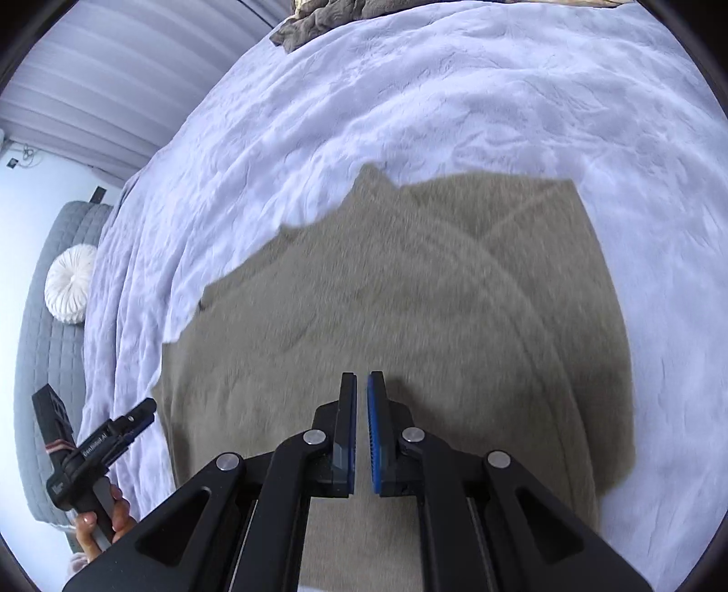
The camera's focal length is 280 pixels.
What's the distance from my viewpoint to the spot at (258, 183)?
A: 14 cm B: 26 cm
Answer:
B
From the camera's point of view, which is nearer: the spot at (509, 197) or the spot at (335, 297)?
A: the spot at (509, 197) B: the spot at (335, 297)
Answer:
A
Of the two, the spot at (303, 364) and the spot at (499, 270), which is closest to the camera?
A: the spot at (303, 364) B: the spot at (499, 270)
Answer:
B
